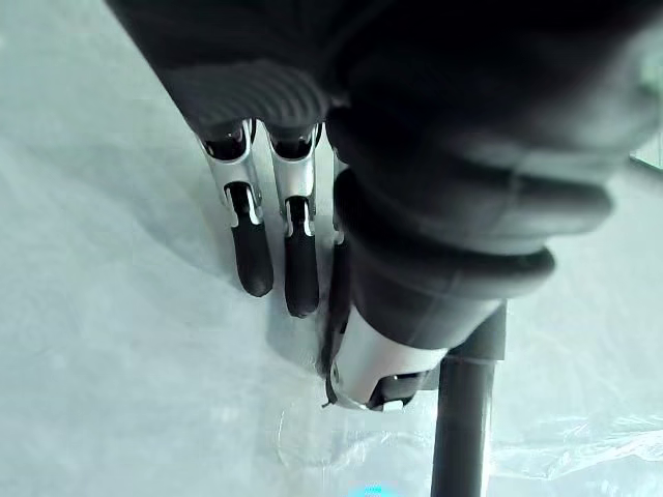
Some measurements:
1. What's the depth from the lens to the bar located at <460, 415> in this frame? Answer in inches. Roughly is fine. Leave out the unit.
3
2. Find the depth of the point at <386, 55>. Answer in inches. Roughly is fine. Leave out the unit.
2
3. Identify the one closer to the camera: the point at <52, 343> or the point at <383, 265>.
point at <383, 265>
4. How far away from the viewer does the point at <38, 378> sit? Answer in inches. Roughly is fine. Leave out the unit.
3
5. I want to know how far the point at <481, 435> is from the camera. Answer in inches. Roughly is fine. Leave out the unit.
3
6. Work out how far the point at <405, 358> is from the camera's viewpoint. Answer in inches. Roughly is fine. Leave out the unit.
3
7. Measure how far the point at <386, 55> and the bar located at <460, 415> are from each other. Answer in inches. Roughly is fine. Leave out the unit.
3
